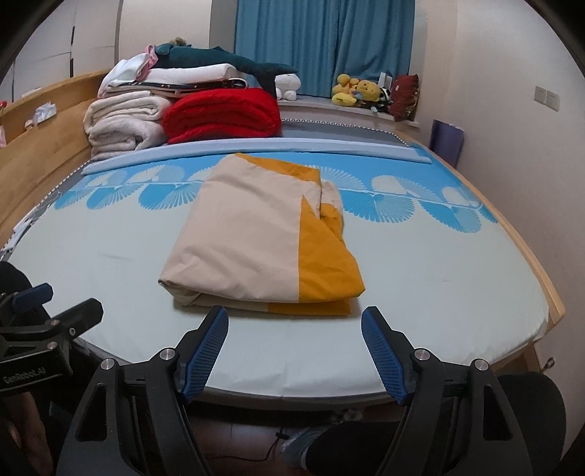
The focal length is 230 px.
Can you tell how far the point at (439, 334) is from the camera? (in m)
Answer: approximately 0.300 m
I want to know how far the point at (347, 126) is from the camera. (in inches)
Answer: approximately 51.8 in
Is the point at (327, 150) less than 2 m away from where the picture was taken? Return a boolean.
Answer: true
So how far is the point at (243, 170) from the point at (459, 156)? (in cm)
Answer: approximately 142.6 cm
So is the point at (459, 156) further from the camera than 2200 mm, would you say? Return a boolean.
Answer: false
